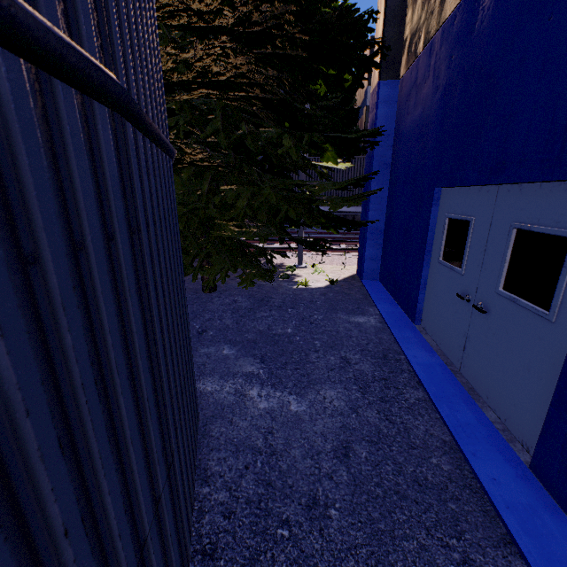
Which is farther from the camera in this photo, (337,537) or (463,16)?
(463,16)

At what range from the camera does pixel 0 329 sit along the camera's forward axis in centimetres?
58

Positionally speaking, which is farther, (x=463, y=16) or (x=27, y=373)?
(x=463, y=16)

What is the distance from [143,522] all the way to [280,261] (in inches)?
378

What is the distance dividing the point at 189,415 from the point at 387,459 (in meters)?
1.92

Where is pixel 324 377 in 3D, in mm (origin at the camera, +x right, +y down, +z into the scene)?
(574, 1314, 3949)

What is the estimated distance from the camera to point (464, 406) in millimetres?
3355

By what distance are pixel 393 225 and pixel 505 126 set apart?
13.0 ft

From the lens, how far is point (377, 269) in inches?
323

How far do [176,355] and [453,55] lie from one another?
5.55 m

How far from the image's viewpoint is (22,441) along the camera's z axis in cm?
63

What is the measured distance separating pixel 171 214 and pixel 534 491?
378 cm

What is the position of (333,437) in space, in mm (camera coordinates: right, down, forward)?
(526, 1616, 2980)

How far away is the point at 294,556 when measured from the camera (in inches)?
78.5

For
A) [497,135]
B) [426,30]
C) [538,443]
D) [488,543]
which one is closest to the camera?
[488,543]

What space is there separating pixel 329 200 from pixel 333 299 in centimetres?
255

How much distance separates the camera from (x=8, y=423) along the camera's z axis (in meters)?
0.59

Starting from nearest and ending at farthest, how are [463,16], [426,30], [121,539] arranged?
[121,539]
[463,16]
[426,30]

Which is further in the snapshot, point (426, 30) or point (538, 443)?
point (426, 30)

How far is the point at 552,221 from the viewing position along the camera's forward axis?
8.32 feet

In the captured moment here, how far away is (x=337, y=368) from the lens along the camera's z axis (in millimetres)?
4148

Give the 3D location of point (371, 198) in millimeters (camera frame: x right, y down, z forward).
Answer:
(2381, -2285, 7656)

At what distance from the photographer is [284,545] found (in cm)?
206
